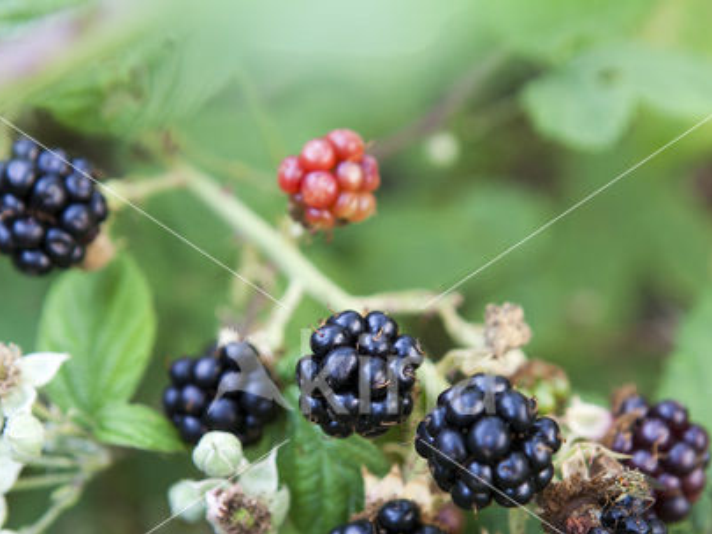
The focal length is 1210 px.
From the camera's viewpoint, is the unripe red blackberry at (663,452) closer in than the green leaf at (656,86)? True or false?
true

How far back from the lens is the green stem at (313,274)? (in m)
0.193m

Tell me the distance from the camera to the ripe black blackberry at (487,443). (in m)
0.154m

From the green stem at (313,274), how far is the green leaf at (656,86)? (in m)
0.080m

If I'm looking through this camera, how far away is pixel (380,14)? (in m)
0.140m

